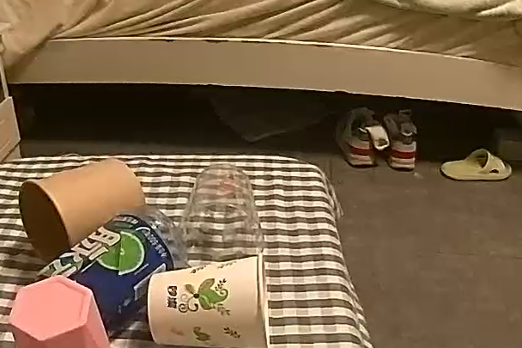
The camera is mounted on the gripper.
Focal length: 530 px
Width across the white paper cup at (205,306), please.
Roughly 5.6 centimeters
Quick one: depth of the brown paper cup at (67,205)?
Roughly 41.3 centimeters
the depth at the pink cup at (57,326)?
Roughly 28.4 centimeters
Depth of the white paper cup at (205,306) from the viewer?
Roughly 35.0 centimeters
